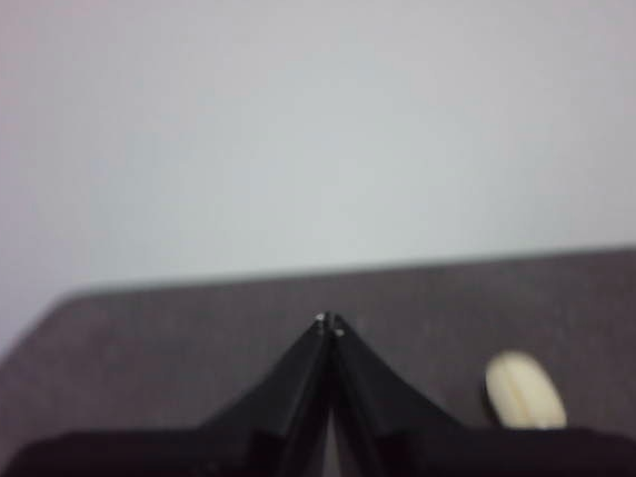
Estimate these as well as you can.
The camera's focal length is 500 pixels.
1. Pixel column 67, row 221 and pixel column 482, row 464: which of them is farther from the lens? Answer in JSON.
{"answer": "pixel column 67, row 221"}
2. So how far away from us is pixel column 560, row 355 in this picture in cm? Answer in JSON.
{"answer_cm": 55.5}
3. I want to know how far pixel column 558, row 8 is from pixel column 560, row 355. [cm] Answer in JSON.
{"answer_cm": 47.2}
